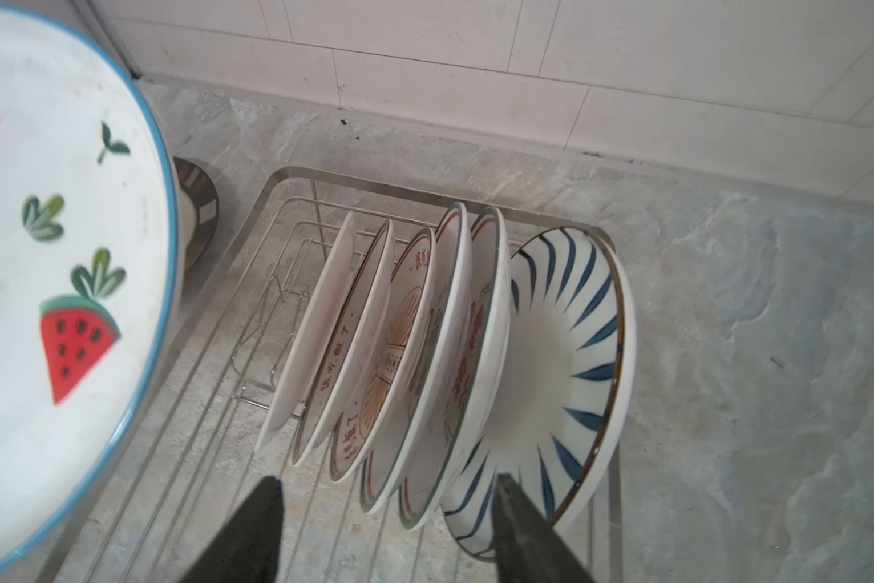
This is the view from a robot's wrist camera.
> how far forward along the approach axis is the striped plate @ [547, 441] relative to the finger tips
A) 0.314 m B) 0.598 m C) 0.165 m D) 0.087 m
D) 0.087 m
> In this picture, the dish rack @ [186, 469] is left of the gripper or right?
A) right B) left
B) left
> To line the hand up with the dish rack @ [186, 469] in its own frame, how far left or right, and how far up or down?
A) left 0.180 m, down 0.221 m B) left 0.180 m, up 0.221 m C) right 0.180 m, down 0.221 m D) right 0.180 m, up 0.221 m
A) left 0.180 m, down 0.221 m
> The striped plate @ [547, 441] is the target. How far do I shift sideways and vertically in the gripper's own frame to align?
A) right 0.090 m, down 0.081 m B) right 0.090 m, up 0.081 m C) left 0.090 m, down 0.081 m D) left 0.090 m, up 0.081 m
A) right 0.090 m, down 0.081 m
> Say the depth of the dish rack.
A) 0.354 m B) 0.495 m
A) 0.354 m
